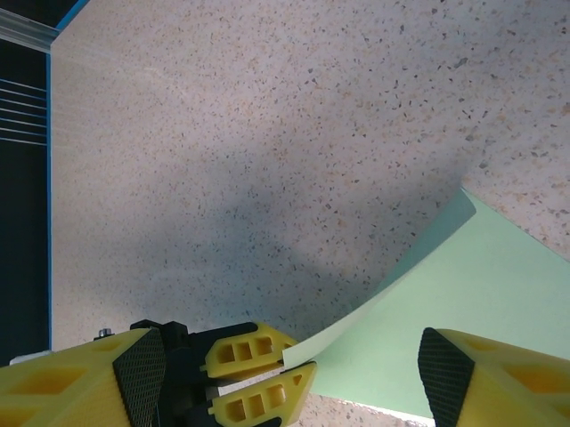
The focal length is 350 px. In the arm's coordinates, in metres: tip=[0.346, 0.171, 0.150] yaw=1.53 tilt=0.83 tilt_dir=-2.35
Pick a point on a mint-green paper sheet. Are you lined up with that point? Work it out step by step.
Mint-green paper sheet: pixel (476, 276)
Where the gripper would land if it went straight down: (445, 286)
Gap right in the image ≈ 0.016 m
Gap up in the image ≈ 0.007 m
Image right, in the arm's axes = (cos(yaw), sin(yaw)) = (cos(1.53), sin(1.53)) = (0.041, 0.999)
Image up, in the arm's axes = (-sin(yaw), cos(yaw)) = (-0.999, 0.041)
Move = gap right × image right + gap up × image up = 0.016 × (0.041, 0.999) + 0.007 × (-0.999, 0.041) = (-0.006, 0.016) m
New position = tip + move = (0.346, 0.171) + (-0.006, 0.016) = (0.340, 0.187) m
Length of the move = √((-0.006)² + 0.016²) = 0.017 m
Lined up (within 0.02 m)? 0.017 < 0.02, so yes
